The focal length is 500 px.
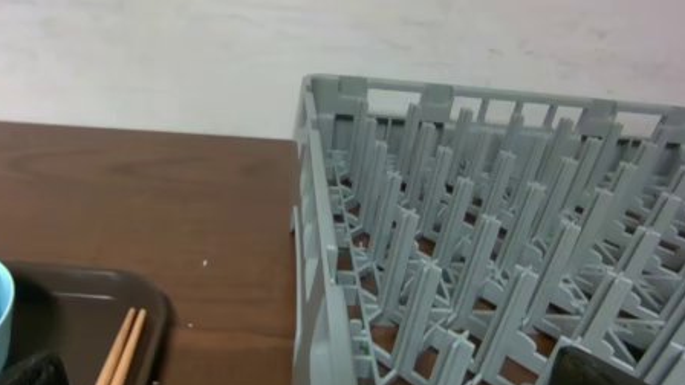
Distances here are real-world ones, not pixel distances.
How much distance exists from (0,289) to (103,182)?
0.22 meters

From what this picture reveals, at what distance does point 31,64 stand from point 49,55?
0.082ft

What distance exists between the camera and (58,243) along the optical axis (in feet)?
1.23

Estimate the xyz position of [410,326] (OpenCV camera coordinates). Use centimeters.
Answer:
(3.9, 7.9, 29.3)

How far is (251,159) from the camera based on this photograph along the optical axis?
0.56m

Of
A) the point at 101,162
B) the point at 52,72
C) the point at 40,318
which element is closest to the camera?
the point at 40,318

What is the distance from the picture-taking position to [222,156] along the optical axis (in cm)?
55.4

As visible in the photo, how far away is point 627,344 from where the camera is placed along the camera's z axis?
0.37 meters

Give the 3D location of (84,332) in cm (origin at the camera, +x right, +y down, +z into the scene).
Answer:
(-16.6, 9.0, 30.1)

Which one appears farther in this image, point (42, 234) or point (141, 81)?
point (141, 81)

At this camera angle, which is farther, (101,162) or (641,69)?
(641,69)

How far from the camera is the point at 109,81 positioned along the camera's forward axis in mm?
553

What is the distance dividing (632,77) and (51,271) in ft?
2.16

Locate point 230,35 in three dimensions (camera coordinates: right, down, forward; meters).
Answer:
(-0.126, -0.174, 0.548)

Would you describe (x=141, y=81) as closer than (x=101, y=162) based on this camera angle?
No

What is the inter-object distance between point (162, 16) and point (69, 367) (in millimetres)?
391

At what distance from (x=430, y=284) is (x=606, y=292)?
0.345ft

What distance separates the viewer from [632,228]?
518 millimetres

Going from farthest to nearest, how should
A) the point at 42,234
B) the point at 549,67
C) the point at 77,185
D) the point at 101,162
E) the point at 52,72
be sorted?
the point at 549,67
the point at 52,72
the point at 101,162
the point at 77,185
the point at 42,234

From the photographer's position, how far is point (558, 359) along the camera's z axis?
0.10 metres

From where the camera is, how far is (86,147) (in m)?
0.53

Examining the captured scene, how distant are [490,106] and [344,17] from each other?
0.19 m

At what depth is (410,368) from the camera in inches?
12.08
